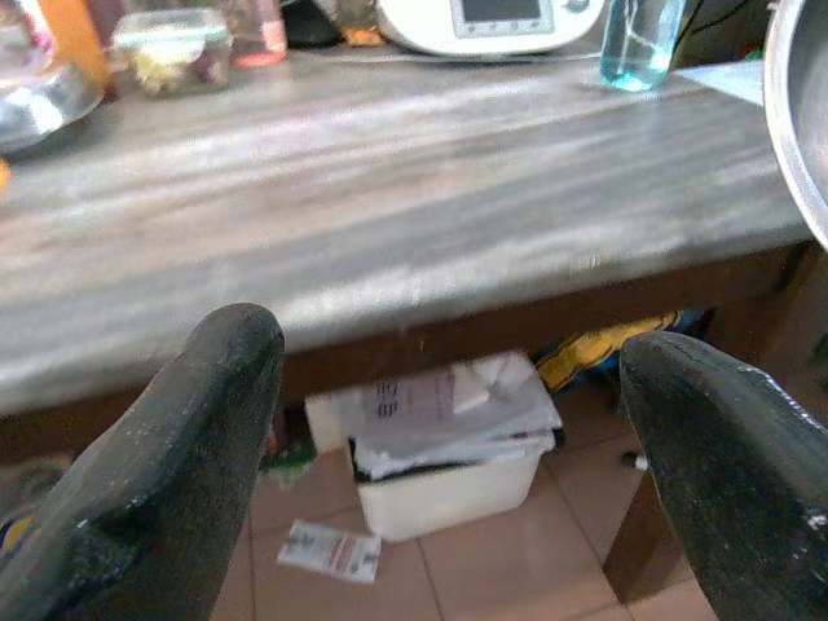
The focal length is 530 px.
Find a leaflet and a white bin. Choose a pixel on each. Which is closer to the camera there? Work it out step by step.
Leaflet: pixel (329, 551), depth ≈ 84.8 cm
White bin: pixel (448, 453), depth ≈ 73.2 cm
Depths: 73.2 < 84.8
Closer to the camera: white bin
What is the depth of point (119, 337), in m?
0.220
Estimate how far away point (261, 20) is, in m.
0.618
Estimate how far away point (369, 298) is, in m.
0.244
